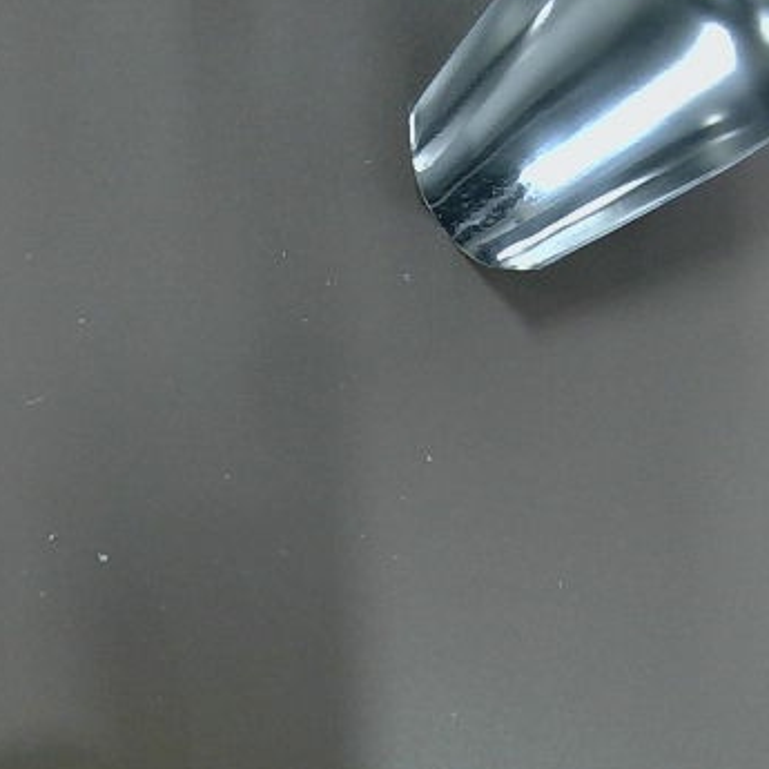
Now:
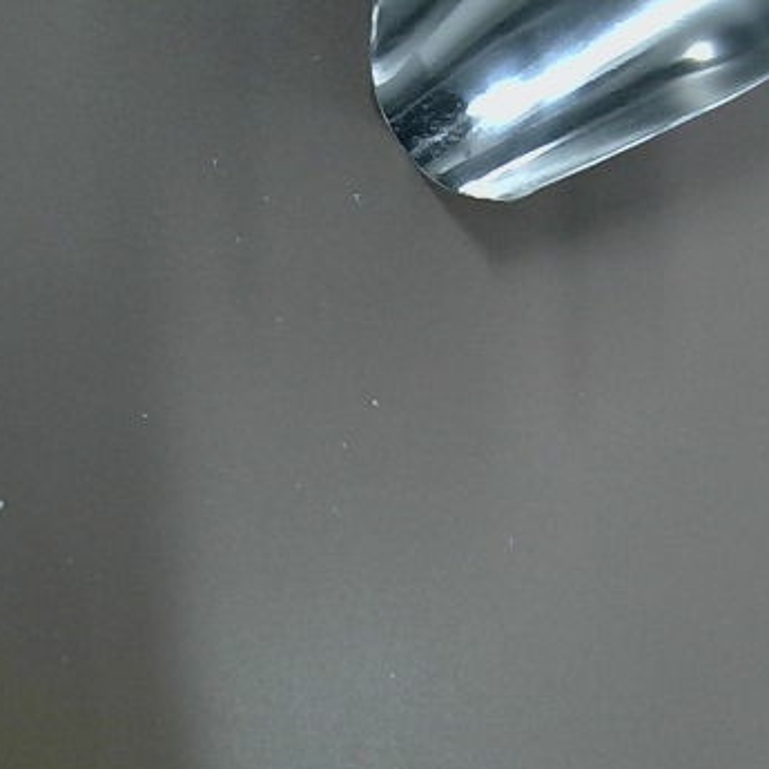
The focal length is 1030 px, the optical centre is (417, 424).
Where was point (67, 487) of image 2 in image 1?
[161, 540]
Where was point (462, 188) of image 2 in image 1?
[497, 262]
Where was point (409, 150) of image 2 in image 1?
[450, 233]
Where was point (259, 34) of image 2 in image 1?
[319, 144]
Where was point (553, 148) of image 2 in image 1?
[576, 220]
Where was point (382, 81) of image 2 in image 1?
[425, 166]
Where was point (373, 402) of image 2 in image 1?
[427, 457]
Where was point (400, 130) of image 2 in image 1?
[441, 216]
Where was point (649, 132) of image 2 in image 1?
[661, 200]
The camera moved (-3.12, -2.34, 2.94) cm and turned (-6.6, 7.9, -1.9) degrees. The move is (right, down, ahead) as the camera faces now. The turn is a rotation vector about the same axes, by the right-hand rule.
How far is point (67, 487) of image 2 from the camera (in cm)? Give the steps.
In image 1: (161, 540)
Lens distortion: small
With the camera's turn undone = (161, 540) rotated by (6.6, -7.9, 1.9) degrees = (4, 412)
Disparity in y = 412 - 487 = -75 px
Pixels from centre = 412 - 424 = -12 px
Depth = (focal length * move down - pixels from centre * move ahead) / disparity = (1030 * (-2.34) - (-12) * 2.94) / (-75) = (-2410.2 - (-35.28)) / (-75) = -2374.92 / (-75) = 31.7 cm
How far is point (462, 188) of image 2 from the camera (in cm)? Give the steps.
In image 1: (497, 262)
Lens distortion: small
With the camera's turn undone = (497, 262) rotated by (6.6, -7.9, 1.9) degrees = (362, 138)
Disparity in x = 362 - 462 = -100 px
Pixels from centre = 362 - 417 = -55 px
Depth = (focal length * move right - pixels from centre * move ahead) / disparity = (1030 * (-3.12) - (-55) * 2.94) / (-100) = (-3213.6 - (-161.7)) / (-100) = -3051.9 / (-100) = 30.5 cm
